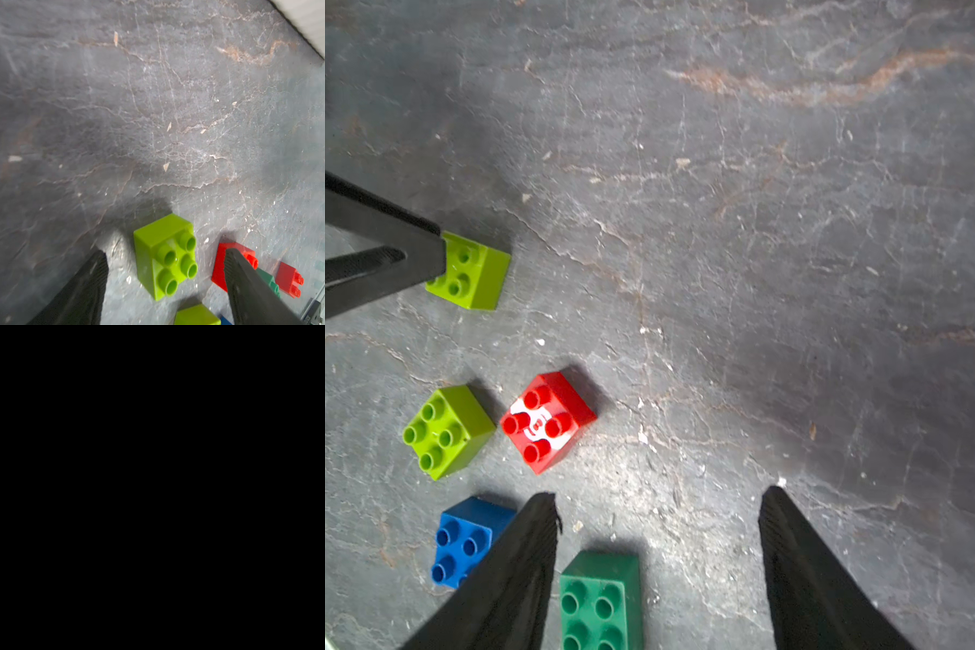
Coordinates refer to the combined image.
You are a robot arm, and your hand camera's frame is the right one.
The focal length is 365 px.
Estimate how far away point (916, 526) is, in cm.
14.3
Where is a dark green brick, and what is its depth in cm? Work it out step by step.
Pixel: (600, 596)
Edge pixels: (560, 601), (641, 597)
Apparent size = sqrt((641 - 560)^2 + (601 - 597)^2) = 81 px
Physical size ≈ 3.6 cm
Depth = focal length * physical size / apparent size = 365 * 3.6 / 81 = 16.2 cm
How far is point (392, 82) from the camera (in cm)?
23.9
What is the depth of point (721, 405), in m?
0.17
